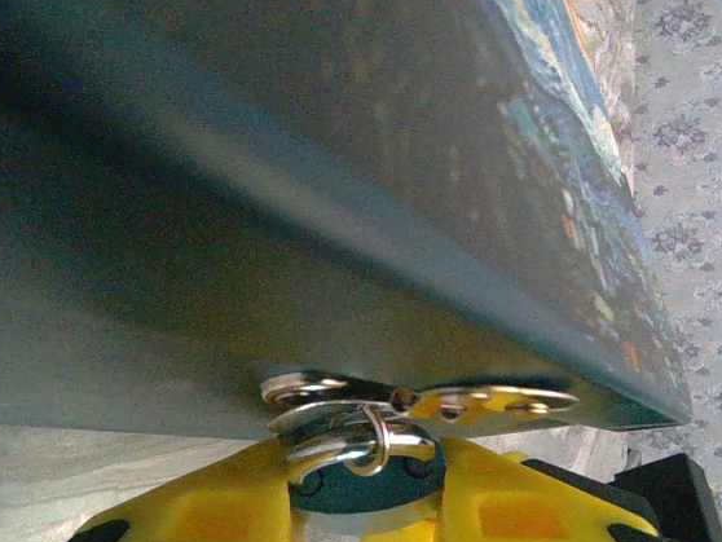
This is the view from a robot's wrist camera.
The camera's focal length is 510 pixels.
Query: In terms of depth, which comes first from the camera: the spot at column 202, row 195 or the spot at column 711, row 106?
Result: spot at column 202, row 195
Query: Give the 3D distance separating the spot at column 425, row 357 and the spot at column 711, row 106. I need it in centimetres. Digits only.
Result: 61.2
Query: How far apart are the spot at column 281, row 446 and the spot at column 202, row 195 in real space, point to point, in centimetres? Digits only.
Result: 6.2
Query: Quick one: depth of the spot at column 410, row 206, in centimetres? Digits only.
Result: 4.7
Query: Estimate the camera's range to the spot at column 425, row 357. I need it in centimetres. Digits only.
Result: 6.2
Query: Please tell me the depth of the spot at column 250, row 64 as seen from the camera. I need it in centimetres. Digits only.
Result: 3.7
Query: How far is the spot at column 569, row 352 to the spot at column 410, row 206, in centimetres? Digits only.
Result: 3.5
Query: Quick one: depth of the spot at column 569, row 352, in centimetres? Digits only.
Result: 6.7
